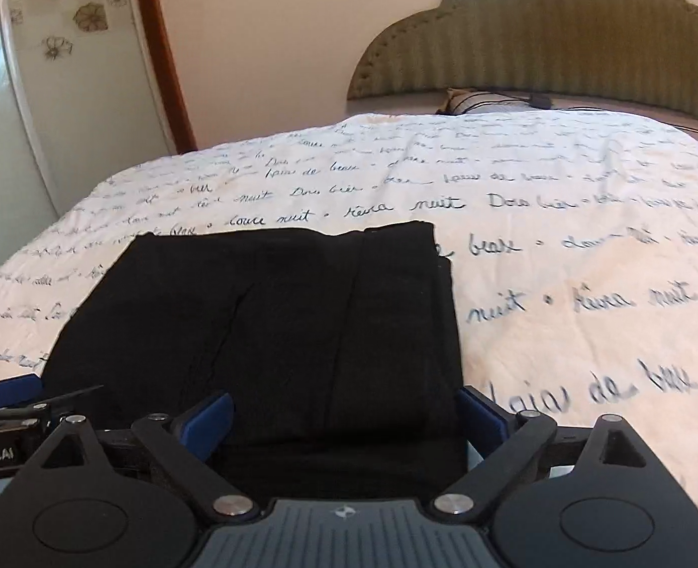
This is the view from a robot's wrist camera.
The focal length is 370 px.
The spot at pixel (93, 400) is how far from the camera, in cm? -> Roughly 13.4 cm.
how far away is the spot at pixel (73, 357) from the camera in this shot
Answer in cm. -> Estimated at 19.0 cm.
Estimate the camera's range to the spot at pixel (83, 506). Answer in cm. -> Approximately 4.3 cm.
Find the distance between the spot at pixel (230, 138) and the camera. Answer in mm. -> Its depth is about 1522 mm.
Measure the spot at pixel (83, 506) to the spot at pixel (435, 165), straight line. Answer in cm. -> They're about 40.9 cm apart.
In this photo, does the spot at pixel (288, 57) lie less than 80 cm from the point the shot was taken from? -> No
